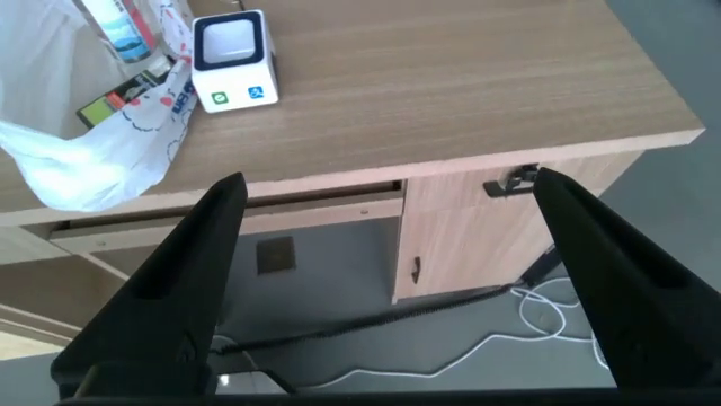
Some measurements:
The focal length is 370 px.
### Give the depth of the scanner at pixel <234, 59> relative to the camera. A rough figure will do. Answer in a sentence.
The scanner at pixel <234, 59> is at a depth of 18 inches.

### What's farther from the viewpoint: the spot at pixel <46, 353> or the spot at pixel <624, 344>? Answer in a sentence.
For the spot at pixel <46, 353> versus the spot at pixel <624, 344>, the deeper object is the spot at pixel <46, 353>.

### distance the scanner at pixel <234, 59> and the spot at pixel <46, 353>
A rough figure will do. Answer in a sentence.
From the scanner at pixel <234, 59> to the spot at pixel <46, 353> it is 43 inches.

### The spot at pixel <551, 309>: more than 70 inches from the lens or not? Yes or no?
No.

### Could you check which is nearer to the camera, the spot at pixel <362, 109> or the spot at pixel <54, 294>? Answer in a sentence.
The nearer to the camera, of the spot at pixel <362, 109> and the spot at pixel <54, 294>, is the spot at pixel <362, 109>.

